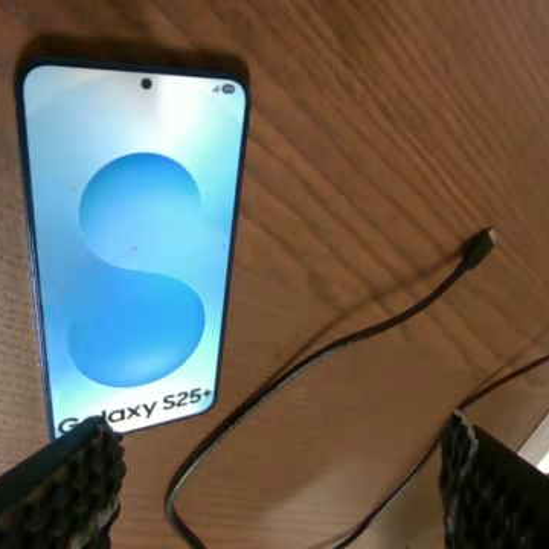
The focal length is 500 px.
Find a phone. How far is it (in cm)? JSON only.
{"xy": [133, 130], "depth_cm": 16.3}
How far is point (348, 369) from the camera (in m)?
0.299
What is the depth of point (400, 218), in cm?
25.9
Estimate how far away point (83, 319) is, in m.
0.187
